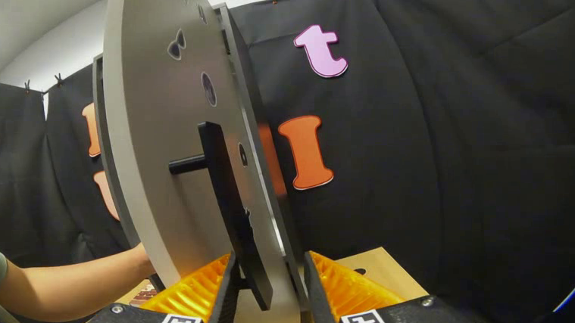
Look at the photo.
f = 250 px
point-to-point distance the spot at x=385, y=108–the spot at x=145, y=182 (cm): 77.0
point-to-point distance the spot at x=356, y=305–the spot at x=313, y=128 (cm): 67.8
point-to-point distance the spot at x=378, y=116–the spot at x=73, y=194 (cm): 109.1
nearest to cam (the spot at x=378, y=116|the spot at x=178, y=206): spot at x=178, y=206
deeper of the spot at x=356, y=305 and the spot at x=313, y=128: spot at x=313, y=128
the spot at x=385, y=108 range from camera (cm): 72.9
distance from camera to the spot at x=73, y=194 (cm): 59.5
